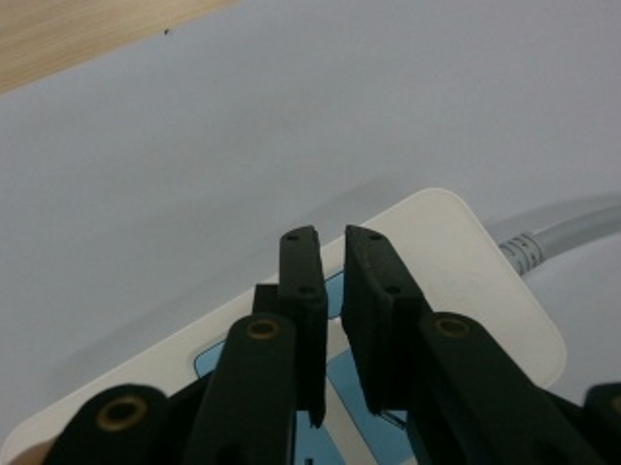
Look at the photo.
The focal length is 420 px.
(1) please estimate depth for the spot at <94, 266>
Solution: 166 mm
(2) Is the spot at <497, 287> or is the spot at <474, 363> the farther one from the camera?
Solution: the spot at <497, 287>
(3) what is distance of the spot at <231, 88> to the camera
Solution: 187 mm
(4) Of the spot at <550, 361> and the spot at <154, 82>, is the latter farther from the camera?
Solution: yep
